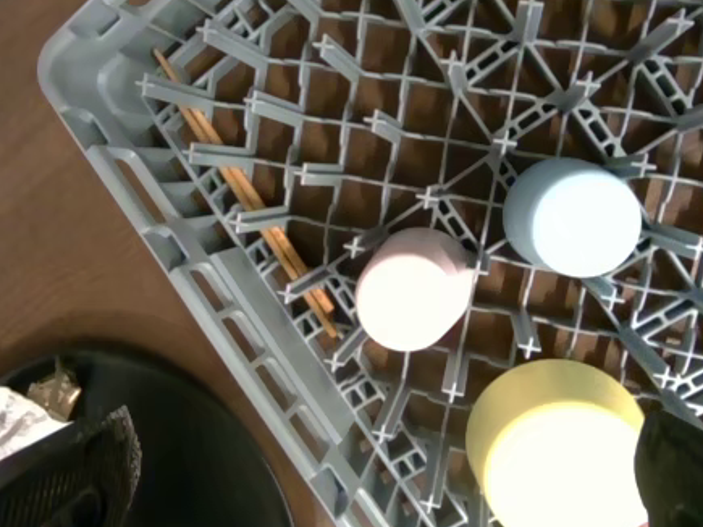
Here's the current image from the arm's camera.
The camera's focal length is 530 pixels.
**Question:** Test item: indicate whether the yellow bowl at column 555, row 424 is located left or right of the gripper.
A: right
B: left
**Answer:** A

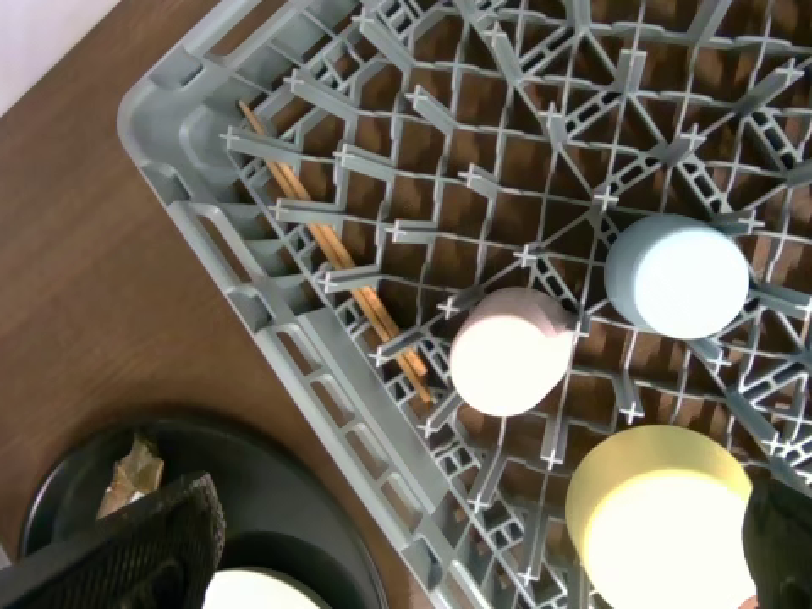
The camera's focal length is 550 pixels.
**Question:** Test item: indicate whether the light-blue cup at column 677, row 271 is located left or right of the gripper.
A: right
B: left
**Answer:** A

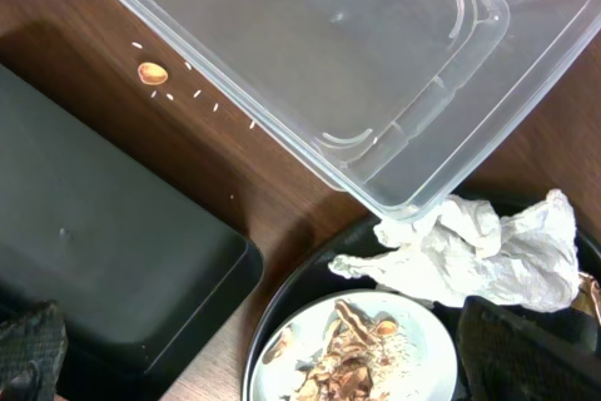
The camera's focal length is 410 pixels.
**Question:** Test item: indicate whether the round black tray at column 312, row 282 is located left or right of the gripper.
A: right
B: left
**Answer:** A

